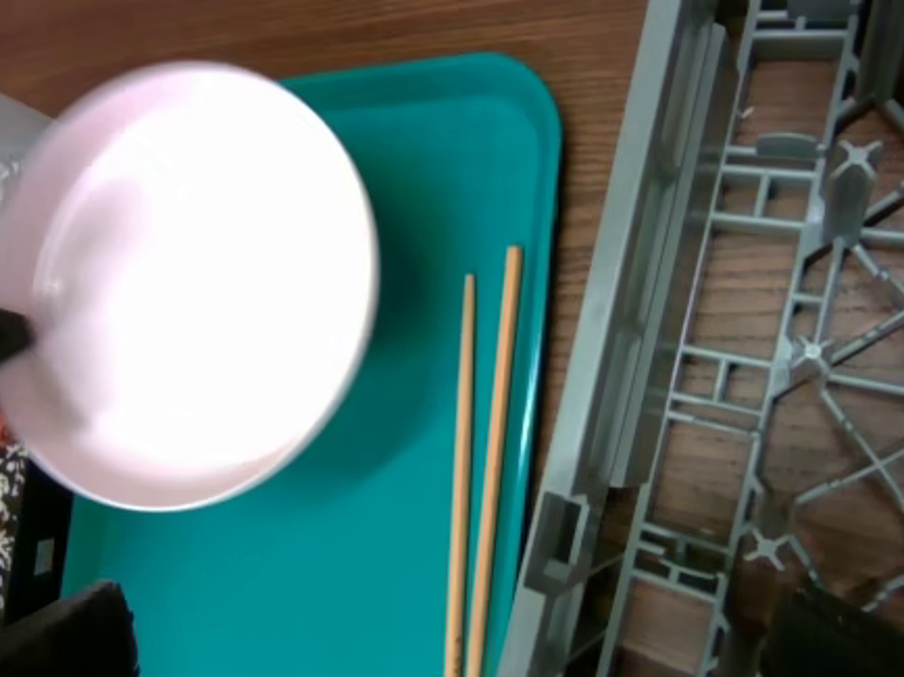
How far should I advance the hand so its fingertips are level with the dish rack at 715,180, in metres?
0.195 metres

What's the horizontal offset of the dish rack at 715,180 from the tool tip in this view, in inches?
3.9 inches to the right

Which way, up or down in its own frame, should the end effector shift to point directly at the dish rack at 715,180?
up

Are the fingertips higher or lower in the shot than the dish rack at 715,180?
lower

